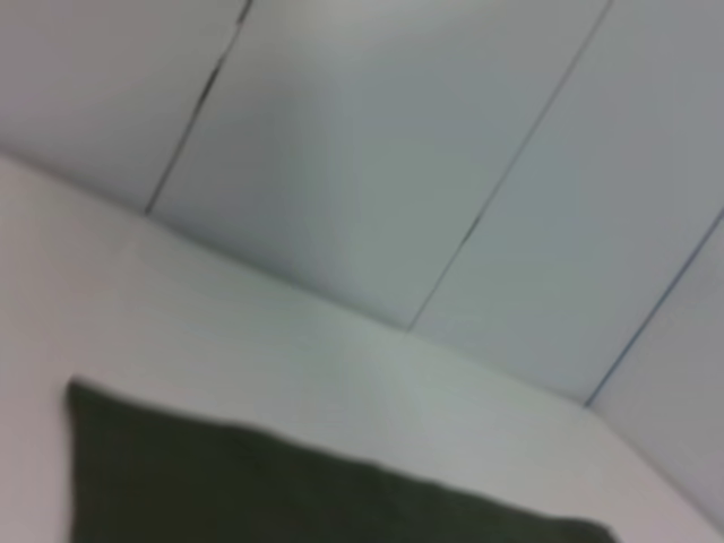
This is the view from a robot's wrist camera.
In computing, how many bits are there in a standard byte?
Eight bits.
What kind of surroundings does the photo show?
It shows plain, pale surfaces, some of them divided into panels by thin dark seams.
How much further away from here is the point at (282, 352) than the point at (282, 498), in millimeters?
225 millimeters
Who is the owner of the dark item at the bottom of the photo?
The photo cannot show that.
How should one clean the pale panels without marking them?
Wipe gently with a soft cloth.
